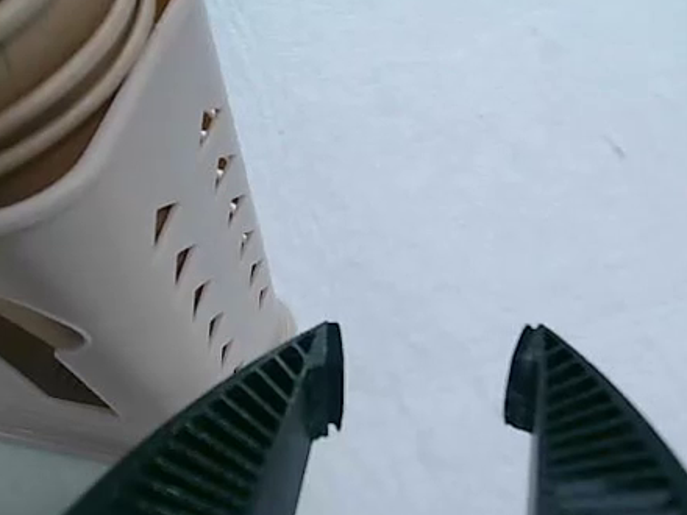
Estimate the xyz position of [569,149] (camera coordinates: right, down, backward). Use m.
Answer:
(0.096, -0.046, -0.298)

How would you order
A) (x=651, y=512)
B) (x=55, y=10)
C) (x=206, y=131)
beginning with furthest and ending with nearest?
(x=206, y=131) → (x=55, y=10) → (x=651, y=512)

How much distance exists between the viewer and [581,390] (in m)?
0.107

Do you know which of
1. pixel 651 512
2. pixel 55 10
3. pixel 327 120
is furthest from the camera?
pixel 327 120

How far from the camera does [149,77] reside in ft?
0.398

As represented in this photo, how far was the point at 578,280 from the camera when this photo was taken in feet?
0.875

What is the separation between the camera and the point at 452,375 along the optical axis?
25.2 centimetres

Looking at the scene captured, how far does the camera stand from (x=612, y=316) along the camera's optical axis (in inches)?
10.16

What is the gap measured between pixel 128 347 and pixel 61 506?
118mm

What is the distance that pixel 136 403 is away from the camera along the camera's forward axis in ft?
0.607

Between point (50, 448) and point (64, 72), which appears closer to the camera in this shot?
point (64, 72)

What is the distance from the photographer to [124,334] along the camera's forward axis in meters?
0.149

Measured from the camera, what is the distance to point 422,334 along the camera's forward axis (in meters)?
0.261

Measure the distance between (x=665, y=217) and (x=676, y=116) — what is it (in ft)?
0.178

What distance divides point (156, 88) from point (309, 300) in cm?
15.5

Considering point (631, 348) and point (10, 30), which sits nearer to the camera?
point (10, 30)

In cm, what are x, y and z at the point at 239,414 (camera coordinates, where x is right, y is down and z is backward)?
(-1.6, 2.4, -10.9)

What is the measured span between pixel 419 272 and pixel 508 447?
0.073m

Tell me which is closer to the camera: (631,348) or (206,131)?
(206,131)

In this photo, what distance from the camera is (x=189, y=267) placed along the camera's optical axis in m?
0.160

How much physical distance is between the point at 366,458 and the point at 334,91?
0.551 feet

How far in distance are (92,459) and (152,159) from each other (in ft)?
0.504

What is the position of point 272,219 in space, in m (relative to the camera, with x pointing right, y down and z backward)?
(-0.029, -0.016, -0.293)
